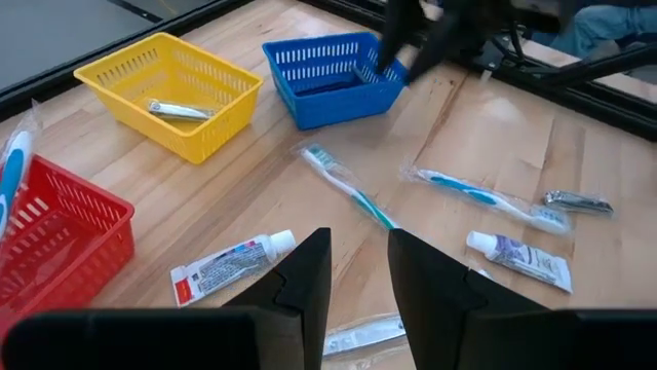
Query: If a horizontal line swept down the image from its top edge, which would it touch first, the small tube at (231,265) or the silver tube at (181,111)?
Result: The silver tube.
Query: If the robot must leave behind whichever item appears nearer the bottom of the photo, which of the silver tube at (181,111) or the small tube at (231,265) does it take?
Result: The silver tube.
